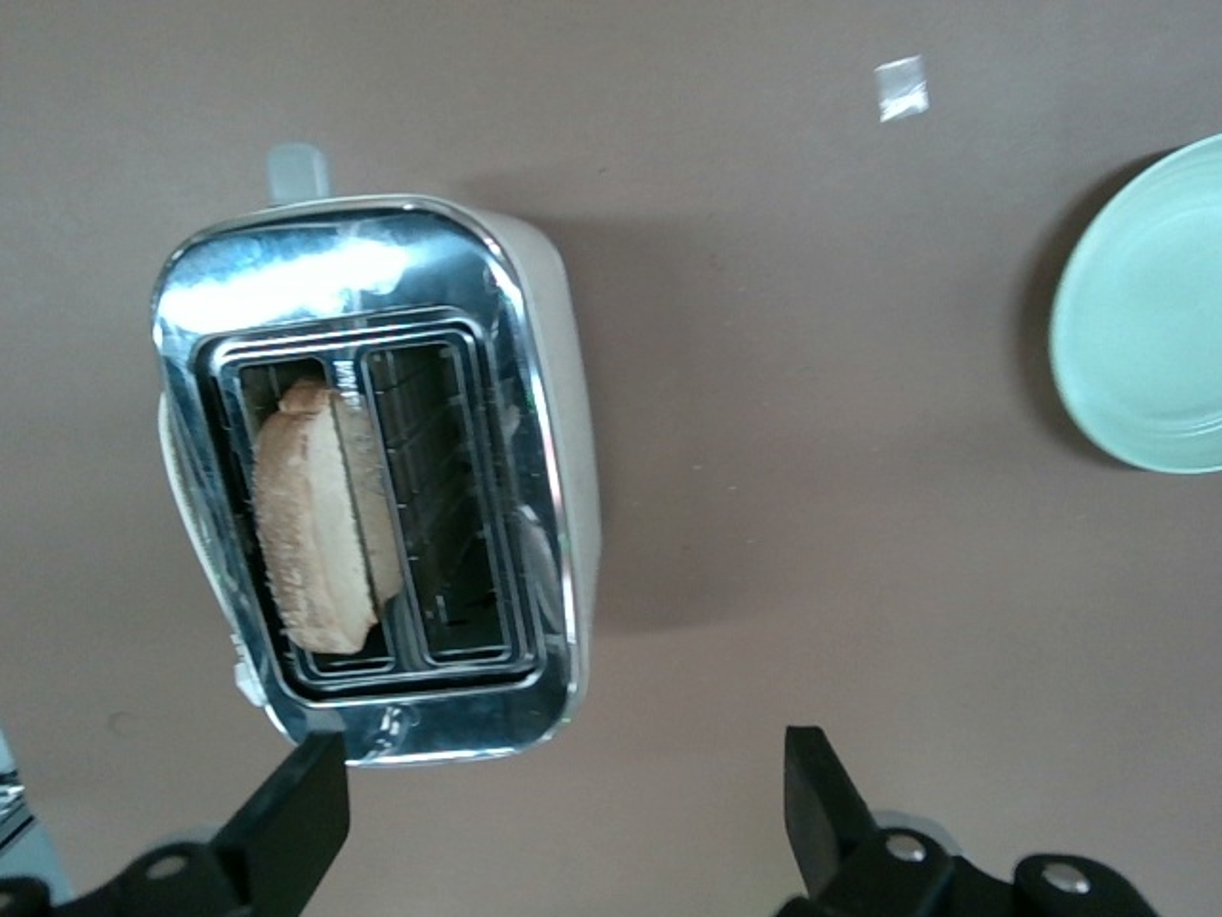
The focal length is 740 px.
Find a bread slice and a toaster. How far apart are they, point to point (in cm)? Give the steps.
Bread slice: pixel (329, 545), depth ≈ 26.9 cm
Toaster: pixel (417, 314), depth ≈ 27.8 cm
Offset in the image plane ≈ 9.1 cm
Depth offset = 27.8 - 26.9 = 0.9 cm
Distance = sqrt(offset in the image plane^2 + depth offset^2) = sqrt(9.1^2 + 0.9^2) = 9.1 cm
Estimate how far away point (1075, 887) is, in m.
0.092
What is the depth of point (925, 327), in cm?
45.7
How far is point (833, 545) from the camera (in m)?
0.500
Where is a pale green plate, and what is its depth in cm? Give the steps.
Pixel: (1135, 344)
Opposite edges: (1136, 180), (1136, 465)
Size in the image = 465 - 180 = 285 px
Actual size ≈ 17.0 cm
Distance = focal length * actual size / size in the image = 740 * 17.0 / 285 = 44.1 cm
